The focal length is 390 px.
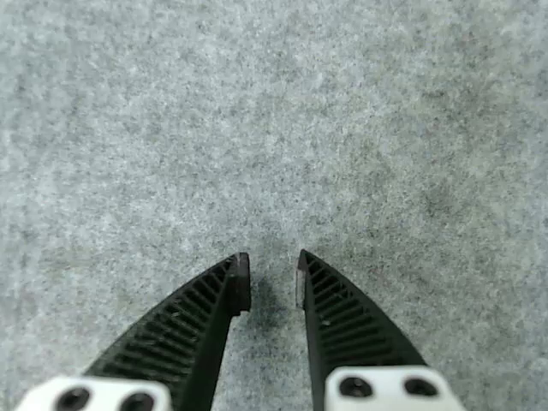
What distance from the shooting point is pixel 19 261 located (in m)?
0.14

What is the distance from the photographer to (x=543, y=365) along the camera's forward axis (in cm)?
13.7

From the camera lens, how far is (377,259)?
13.9 cm

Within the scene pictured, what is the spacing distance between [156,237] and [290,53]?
0.08 m

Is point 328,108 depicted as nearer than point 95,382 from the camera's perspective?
No

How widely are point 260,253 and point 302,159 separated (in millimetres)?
38

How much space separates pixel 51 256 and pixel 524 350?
0.17 m

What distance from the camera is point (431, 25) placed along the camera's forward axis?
146mm

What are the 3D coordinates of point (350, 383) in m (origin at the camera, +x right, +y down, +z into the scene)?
(0.016, 0.034, 0.072)

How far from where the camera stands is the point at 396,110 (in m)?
0.14

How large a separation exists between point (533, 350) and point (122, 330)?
0.15 metres

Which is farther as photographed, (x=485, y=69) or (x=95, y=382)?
(x=485, y=69)

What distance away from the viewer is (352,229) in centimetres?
14.0

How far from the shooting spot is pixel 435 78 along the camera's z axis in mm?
144

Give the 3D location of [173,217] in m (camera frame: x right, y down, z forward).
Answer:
(-0.033, 0.006, 0.142)

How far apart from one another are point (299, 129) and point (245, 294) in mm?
63

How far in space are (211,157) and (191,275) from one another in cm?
4.4

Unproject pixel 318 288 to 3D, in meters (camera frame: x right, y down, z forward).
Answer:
(0.015, 0.025, 0.110)

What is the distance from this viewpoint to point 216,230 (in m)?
0.14

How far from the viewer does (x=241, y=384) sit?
0.436 ft
